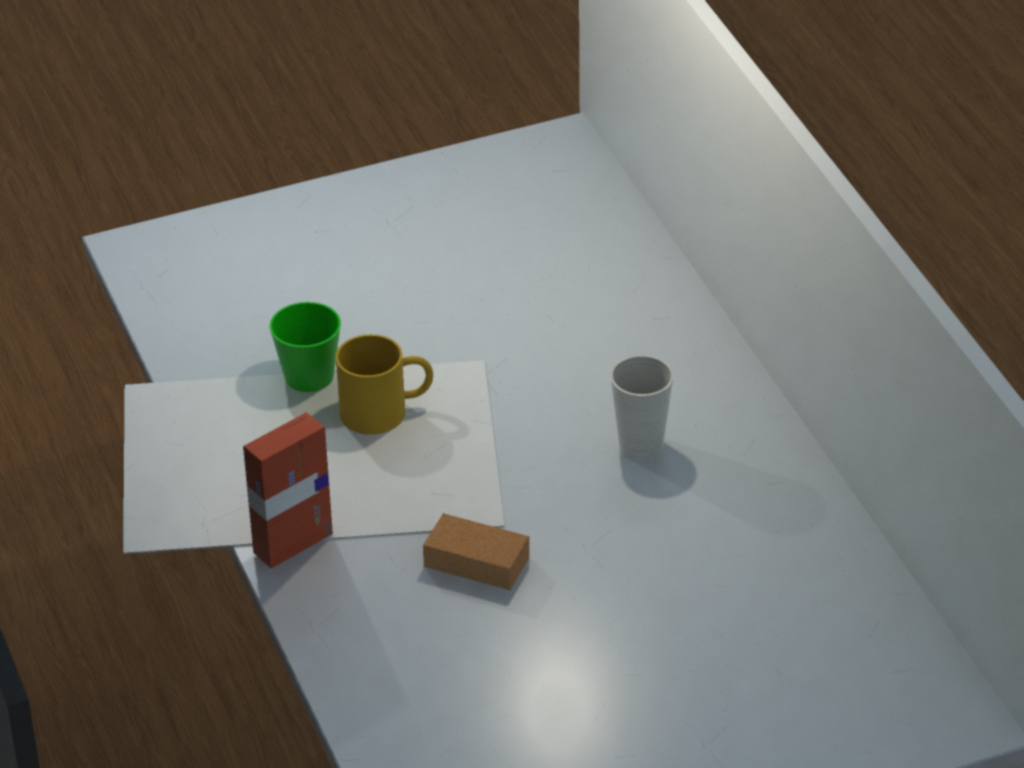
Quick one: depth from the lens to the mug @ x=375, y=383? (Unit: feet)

13

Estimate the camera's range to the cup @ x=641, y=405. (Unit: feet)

13

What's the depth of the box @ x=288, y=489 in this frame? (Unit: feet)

12

